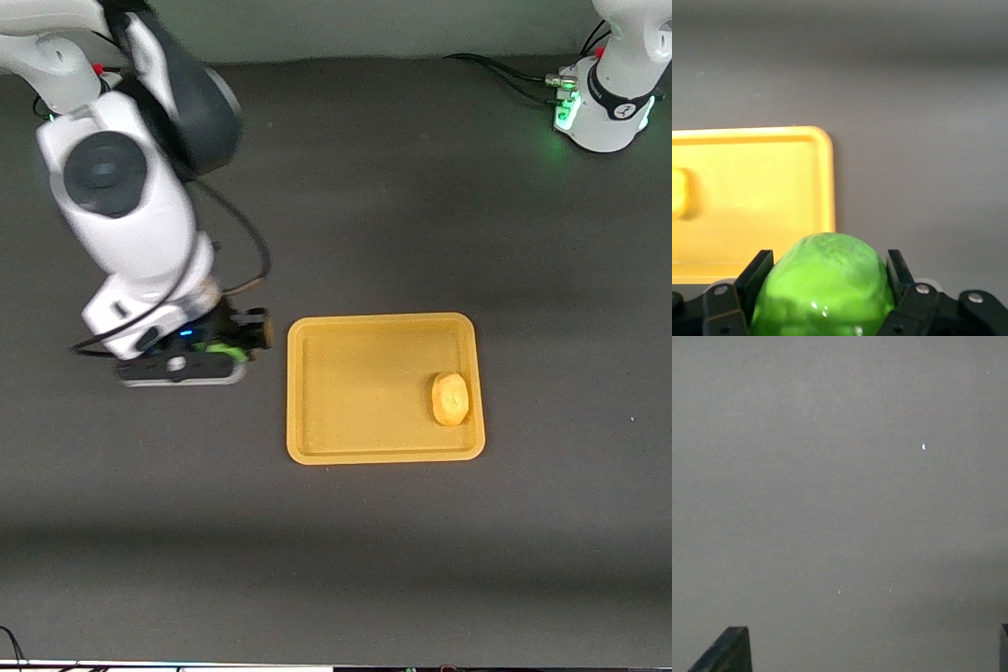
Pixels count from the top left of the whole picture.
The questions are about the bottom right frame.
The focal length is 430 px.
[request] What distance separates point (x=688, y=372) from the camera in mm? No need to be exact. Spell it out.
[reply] Five hundred seventy-three millimetres
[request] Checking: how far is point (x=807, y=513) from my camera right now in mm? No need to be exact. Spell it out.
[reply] Five hundred sixty-eight millimetres
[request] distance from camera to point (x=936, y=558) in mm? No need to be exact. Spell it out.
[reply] Five hundred forty-seven millimetres
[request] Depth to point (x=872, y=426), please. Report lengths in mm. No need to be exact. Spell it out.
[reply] Five hundred forty-one millimetres
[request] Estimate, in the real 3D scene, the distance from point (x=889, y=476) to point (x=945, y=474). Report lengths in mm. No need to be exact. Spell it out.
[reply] Seventy-two millimetres
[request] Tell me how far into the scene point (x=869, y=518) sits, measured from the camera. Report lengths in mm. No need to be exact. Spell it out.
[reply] Five hundred fifty-five millimetres
